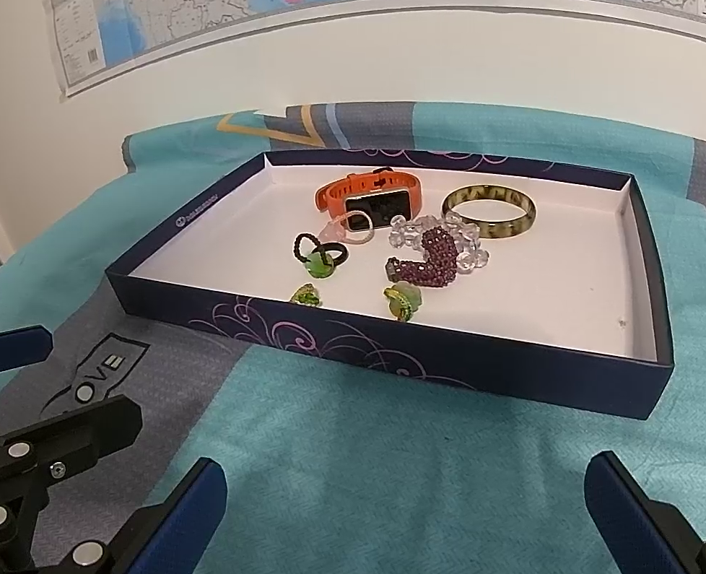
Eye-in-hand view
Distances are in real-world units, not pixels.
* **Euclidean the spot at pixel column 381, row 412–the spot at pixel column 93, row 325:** 0.207 metres
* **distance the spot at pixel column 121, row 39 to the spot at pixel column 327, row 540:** 0.658 metres
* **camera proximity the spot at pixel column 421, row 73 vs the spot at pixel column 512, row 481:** the spot at pixel column 512, row 481
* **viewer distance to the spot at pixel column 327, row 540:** 0.130 metres
